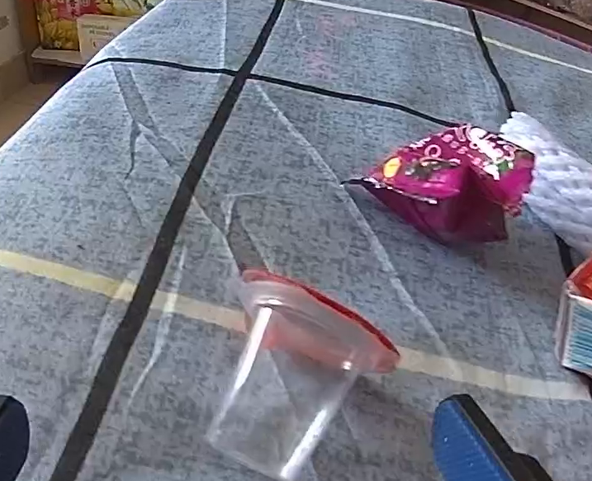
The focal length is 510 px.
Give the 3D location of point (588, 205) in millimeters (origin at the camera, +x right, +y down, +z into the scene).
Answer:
(124, -15, 189)

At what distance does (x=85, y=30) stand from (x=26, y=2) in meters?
0.190

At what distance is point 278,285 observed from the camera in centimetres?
12.0

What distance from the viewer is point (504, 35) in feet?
1.247

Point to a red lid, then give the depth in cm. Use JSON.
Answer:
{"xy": [357, 326], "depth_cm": 11.4}

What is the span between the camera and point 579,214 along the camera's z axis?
0.633 feet

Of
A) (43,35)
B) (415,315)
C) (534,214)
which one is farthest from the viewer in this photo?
(43,35)

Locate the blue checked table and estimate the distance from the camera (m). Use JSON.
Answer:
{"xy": [153, 150], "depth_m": 0.205}

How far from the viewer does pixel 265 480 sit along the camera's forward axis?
120 millimetres

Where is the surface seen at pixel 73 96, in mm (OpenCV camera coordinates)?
(-111, -74, 233)

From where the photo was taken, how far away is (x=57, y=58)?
1170mm

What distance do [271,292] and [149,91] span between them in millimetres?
164

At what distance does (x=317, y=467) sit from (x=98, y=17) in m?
1.252

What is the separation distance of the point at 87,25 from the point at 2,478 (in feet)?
4.191

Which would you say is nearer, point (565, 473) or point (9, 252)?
point (565, 473)

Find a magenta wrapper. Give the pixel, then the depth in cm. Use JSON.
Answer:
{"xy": [450, 183], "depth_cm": 15.5}

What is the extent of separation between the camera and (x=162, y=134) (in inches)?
8.44

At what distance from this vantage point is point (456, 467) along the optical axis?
0.098m

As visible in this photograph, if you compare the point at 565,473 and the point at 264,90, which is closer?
the point at 565,473

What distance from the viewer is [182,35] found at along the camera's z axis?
30.5cm
